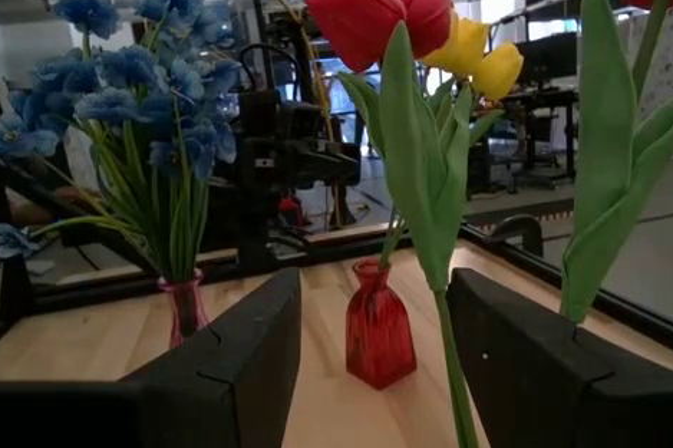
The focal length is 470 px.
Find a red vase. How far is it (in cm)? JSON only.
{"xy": [380, 346], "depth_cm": 41.6}
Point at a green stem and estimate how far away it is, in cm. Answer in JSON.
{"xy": [464, 420], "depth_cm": 17.0}
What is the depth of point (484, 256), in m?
0.720
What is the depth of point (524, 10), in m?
5.143
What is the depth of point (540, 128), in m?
4.922
